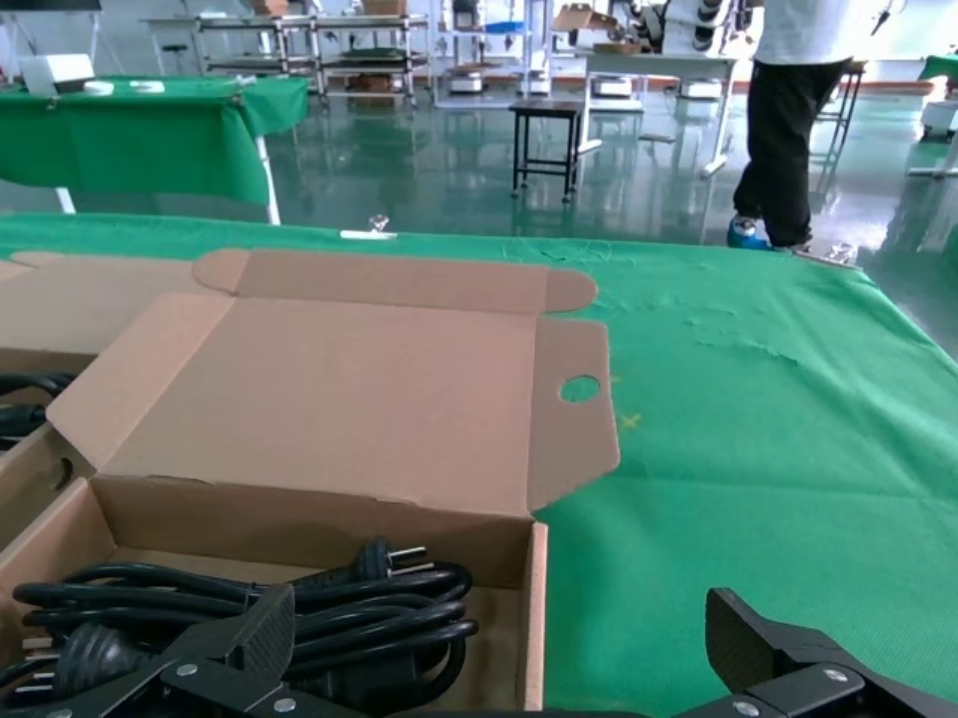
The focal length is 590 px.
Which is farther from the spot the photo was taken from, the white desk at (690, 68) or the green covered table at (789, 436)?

The farther one is the white desk.

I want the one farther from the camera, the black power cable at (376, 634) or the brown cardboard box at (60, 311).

The brown cardboard box is the more distant one.

